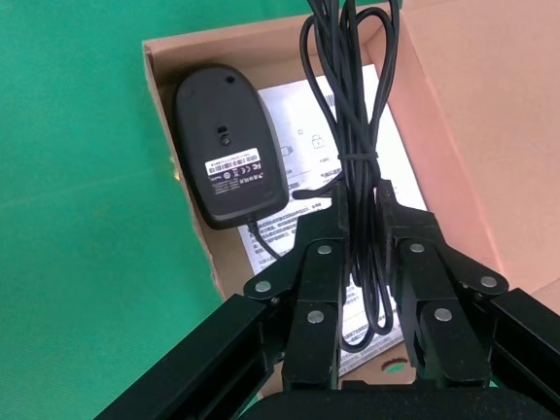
Would the mouse at (x=227, y=149) go between two walls 0.1 meters apart?
yes
What is the distance between the camera and the mouse at (x=227, y=149)? Tell me briefly.
Around 0.26 meters.
what's the real distance the white sheet at (x=309, y=115) to the mouse at (x=227, y=149)
Tell me briefly.
About 0.09 meters, straight-line.
Work out how far the white sheet at (x=309, y=115) is from the camera's viewpoint. Tell me briefly.
Roughly 0.32 meters from the viewpoint.
